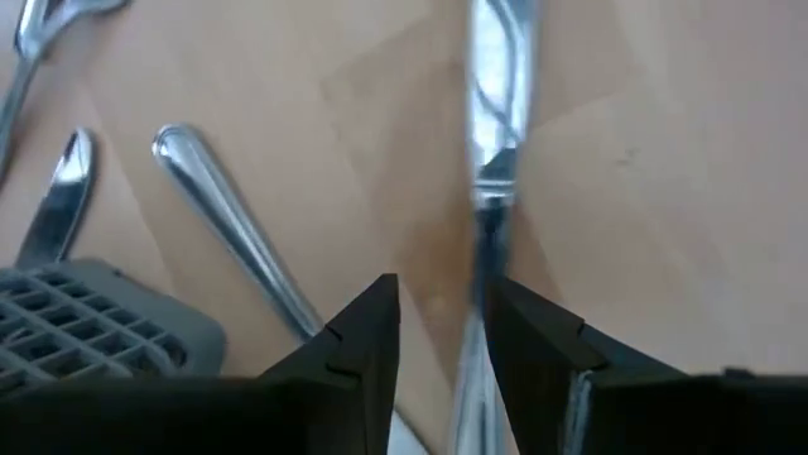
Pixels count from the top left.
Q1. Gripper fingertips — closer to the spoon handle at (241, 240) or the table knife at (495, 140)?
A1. It's the table knife.

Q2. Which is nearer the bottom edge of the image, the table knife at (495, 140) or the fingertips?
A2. The fingertips are closer to the bottom edge than the table knife at (495, 140).

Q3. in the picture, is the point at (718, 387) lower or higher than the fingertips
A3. The point at (718, 387) is lower in the picture.

